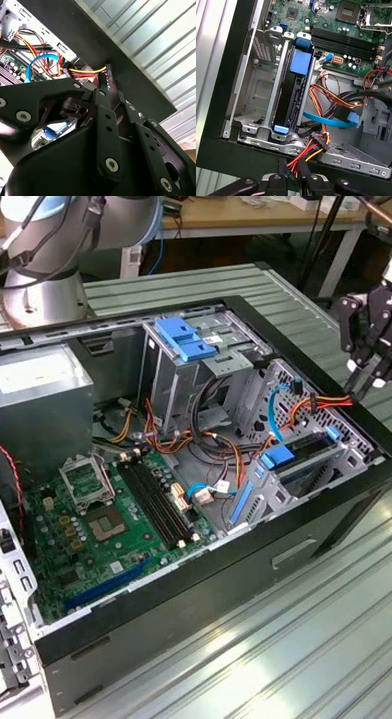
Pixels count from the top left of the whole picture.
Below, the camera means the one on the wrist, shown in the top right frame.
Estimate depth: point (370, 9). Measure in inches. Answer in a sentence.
The depth of point (370, 9) is 14.1 in.
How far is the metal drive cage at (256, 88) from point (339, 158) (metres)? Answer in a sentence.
Measured point to point, the metal drive cage at (256, 88) and point (339, 158) are 0.224 m apart.
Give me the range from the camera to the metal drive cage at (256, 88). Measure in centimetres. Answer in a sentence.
The range from the camera to the metal drive cage at (256, 88) is 35.2 cm.
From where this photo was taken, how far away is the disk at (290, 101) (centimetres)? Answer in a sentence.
The estimated depth of the disk at (290, 101) from the camera is 20.6 cm.
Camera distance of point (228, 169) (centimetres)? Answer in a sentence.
Measured from the camera, point (228, 169) is 17.8 cm away.
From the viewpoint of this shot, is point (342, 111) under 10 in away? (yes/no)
yes
